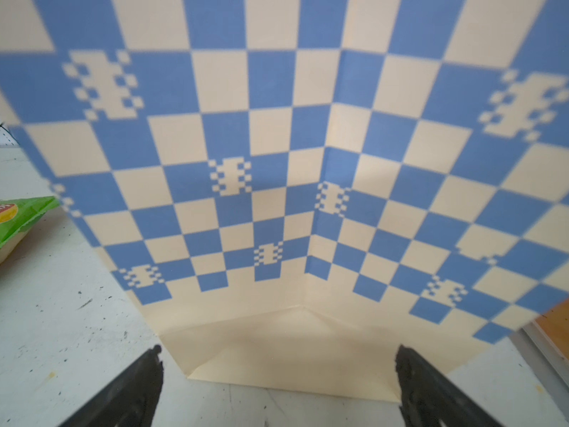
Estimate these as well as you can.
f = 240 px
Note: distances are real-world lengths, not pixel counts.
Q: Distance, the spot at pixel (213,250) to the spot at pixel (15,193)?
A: The real-world distance between the spot at pixel (213,250) and the spot at pixel (15,193) is approximately 37.2 centimeters.
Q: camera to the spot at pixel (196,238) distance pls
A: The spot at pixel (196,238) lies at roughly 8.1 centimeters from the camera.
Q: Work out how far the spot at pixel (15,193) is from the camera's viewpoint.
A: The spot at pixel (15,193) appears at a camera distance of 29.1 centimeters.
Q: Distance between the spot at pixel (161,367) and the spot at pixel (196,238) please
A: The direct distance between the spot at pixel (161,367) and the spot at pixel (196,238) works out to 4.7 centimeters.
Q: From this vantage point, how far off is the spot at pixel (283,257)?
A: The distance from the camera to the spot at pixel (283,257) comes out to 10.4 centimeters.
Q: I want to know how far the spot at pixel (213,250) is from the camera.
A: Measured from the camera, the spot at pixel (213,250) is 8.8 centimeters away.
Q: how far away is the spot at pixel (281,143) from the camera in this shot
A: In this image, the depth of the spot at pixel (281,143) is roughly 6.5 centimeters.
